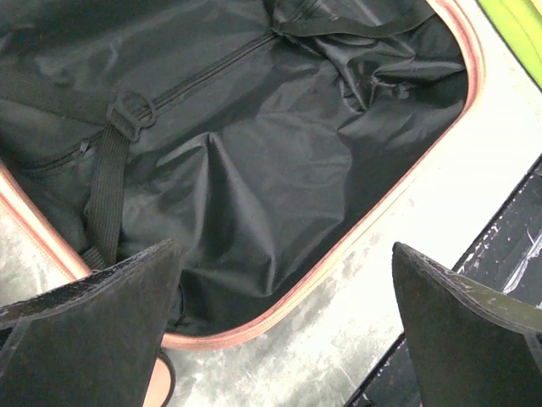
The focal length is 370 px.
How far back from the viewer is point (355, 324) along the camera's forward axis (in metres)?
0.365

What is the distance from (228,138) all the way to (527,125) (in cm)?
47.0

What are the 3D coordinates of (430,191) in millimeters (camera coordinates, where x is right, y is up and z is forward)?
(197, 15, 437)

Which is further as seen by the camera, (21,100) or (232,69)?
(232,69)

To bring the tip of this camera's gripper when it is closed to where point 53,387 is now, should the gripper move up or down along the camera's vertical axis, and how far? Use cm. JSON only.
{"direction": "down", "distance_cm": 1.9}

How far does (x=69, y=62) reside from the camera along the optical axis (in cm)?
32.1

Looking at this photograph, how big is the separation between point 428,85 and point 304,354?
315mm

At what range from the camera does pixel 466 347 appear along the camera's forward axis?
79mm

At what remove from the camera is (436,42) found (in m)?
0.379

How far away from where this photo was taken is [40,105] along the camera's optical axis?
30.4cm

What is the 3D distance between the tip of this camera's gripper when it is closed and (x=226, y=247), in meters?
0.160

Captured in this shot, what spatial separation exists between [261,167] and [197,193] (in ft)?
0.203

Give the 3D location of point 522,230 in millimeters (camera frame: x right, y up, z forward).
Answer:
(342, -36, 467)

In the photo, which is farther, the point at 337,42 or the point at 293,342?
the point at 337,42

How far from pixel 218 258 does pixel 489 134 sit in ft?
1.394

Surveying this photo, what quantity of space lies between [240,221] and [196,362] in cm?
12.6

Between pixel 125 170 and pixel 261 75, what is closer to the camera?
pixel 125 170

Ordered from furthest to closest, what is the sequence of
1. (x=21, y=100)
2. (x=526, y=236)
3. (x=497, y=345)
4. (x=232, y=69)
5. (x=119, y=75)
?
(x=526, y=236)
(x=232, y=69)
(x=119, y=75)
(x=21, y=100)
(x=497, y=345)

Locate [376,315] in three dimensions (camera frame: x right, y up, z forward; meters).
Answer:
(0.111, -0.118, 0.375)

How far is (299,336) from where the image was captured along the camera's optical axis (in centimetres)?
34.6

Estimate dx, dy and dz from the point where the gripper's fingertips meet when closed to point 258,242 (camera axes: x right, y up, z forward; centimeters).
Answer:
(-1.5, -1.3, 14.9)

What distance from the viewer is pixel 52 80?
1.025 feet

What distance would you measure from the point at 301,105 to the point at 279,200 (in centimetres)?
11.6

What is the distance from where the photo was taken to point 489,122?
50.0 centimetres

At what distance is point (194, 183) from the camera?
32.1 cm

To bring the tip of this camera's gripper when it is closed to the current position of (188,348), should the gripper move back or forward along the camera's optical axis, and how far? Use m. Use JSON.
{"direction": "forward", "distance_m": 0.064}

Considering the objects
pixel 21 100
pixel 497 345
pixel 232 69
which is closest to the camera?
pixel 497 345
